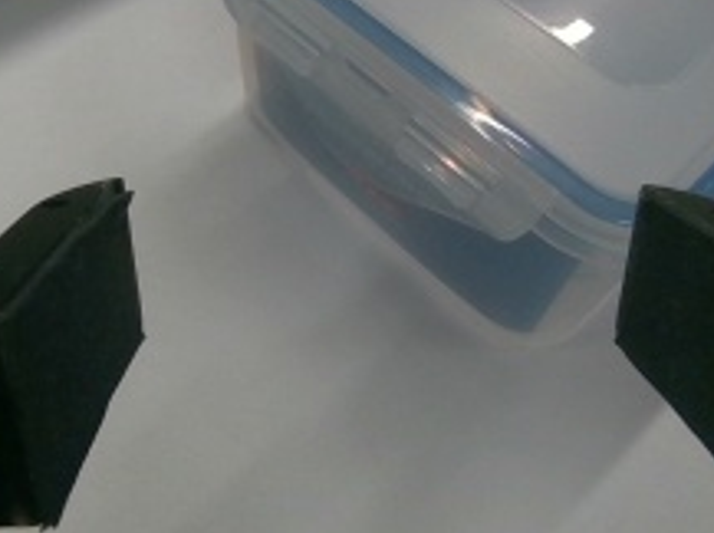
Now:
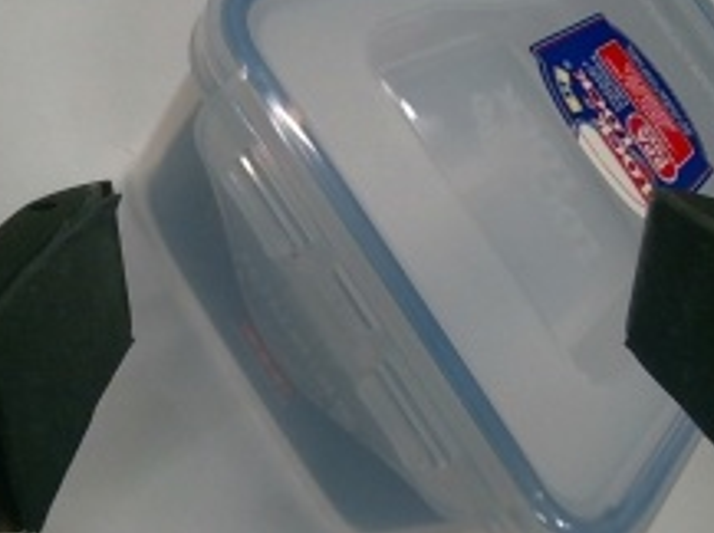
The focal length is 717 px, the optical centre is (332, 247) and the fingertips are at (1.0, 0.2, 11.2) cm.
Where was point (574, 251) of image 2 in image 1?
out of view
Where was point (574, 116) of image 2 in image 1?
out of view
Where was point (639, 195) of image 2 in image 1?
out of view
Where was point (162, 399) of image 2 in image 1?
[301, 253]
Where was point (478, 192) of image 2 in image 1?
out of view
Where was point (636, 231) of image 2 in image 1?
out of view
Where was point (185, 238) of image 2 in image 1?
[287, 118]
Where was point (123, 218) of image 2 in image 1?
[250, 133]
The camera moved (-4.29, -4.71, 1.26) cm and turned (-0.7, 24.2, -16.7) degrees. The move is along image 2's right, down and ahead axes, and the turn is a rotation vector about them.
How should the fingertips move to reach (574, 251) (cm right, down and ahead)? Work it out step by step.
Match in image 1: out of view, so can't triangulate
Estimated depth: about 14.0 cm
Right of the camera = (x - centre x) * depth / focal length = (574 - 332) * 14.0 / 717 = 4.7 cm
Down from the camera = (y - centre y) * depth / focal length = (251 - 247) * 14.0 / 717 = 0.1 cm
Offset = (right, down, depth) - fingertips = (4.7, 0.1, 14.0) - (1.0, 0.2, 11.2) = (3.7, -0.1, 2.8) cm
Between the fingers? no
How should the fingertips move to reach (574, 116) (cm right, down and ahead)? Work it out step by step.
Match in image 1: out of view, so can't triangulate
Estimated depth: about 15.6 cm
Right of the camera = (x - centre x) * depth / focal length = (574 - 332) * 15.6 / 717 = 5.3 cm
Down from the camera = (y - centre y) * depth / focal length = (116 - 247) * 15.6 / 717 = -2.9 cm
Offset = (right, down, depth) - fingertips = (5.3, -2.9, 15.6) - (1.0, 0.2, 11.2) = (4.3, -3.1, 4.4) cm
Between the fingers? no
